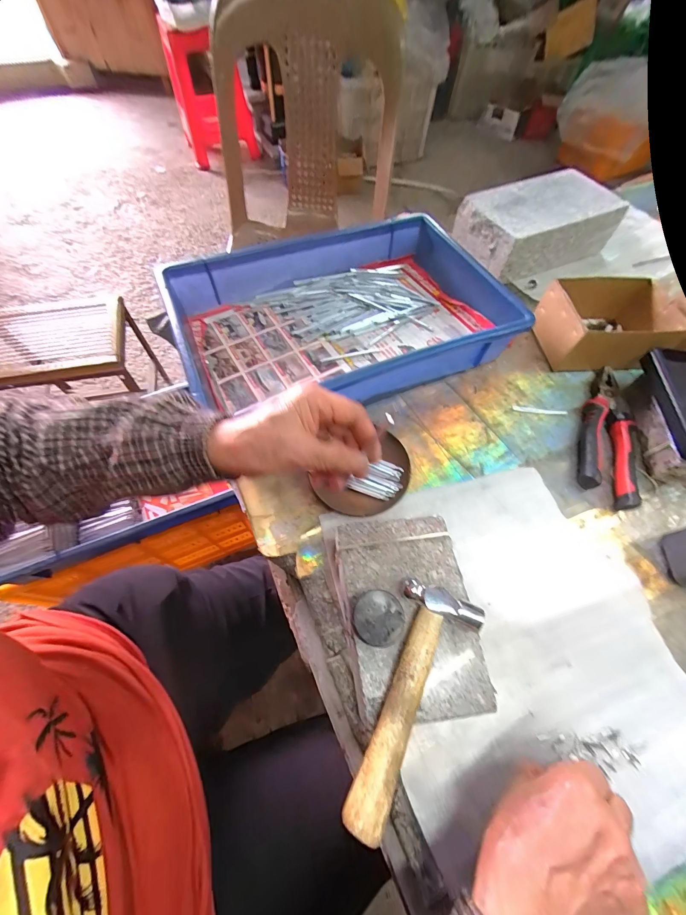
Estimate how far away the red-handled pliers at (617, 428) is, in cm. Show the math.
Edge pixels: (603, 368), (617, 510)
True size across the view ≈ 17.9 cm
Size in the image = √((617 - 603)² + (510 - 368)²) = 143 px
Focal length ≈ 330 px
Depth = focal length × true size / size in the image = 330 × 17.9 / 143 = 41.3 cm
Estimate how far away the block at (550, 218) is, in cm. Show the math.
Edge pixels: (459, 245), (616, 194)
True size across the view ≈ 28.8 cm
Size in the image = √((616 - 459)² + (245 - 194)²) = 165 px
Depth = focal length × true size / size in the image = 330 × 28.8 / 165 = 57.6 cm
